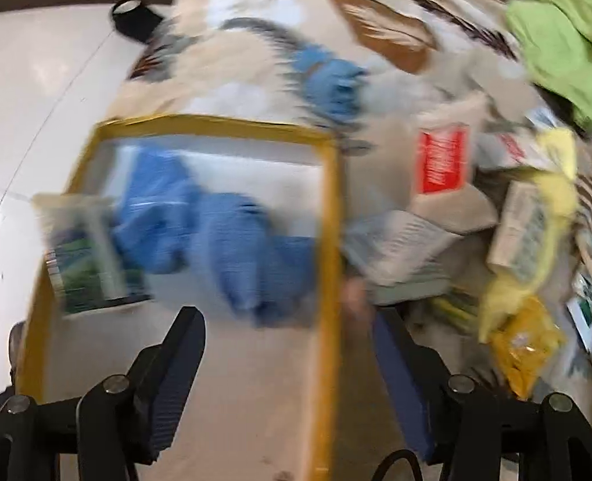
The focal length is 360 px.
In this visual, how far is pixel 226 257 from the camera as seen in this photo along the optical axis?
0.641 ft

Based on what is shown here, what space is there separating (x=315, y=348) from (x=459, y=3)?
0.50 metres

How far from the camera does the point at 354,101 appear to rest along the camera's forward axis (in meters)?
0.29

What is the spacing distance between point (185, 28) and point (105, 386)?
37.8 centimetres

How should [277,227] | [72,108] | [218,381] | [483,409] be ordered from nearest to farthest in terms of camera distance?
1. [483,409]
2. [218,381]
3. [277,227]
4. [72,108]

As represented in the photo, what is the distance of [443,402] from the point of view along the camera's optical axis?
0.07m

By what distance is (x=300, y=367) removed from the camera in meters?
0.23

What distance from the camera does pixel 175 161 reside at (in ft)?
0.83

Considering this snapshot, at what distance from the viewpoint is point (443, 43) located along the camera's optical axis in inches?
14.28

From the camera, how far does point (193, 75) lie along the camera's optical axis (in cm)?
30.1

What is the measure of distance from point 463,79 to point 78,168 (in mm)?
394

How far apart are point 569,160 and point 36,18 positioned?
5.365 ft

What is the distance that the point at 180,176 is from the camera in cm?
24.9

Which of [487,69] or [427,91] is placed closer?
[427,91]

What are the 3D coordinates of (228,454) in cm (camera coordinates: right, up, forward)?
(-4.3, -14.0, 20.0)

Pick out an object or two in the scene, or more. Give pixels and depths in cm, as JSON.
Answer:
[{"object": "green-and-white packet", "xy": [90, 258], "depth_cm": 19.7}, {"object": "yellow pouch", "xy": [526, 345], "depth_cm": 22.7}, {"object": "cardboard box", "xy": [244, 409], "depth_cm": 21.3}, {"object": "yellow cloth", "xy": [549, 200], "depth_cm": 25.9}, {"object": "leaf-print blanket", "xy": [293, 20], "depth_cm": 33.9}, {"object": "red-labelled packet", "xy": [441, 162], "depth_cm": 24.7}]

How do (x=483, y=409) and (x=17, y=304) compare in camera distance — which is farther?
(x=17, y=304)

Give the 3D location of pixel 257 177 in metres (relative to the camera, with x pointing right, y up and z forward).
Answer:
(-0.029, 0.048, 0.268)
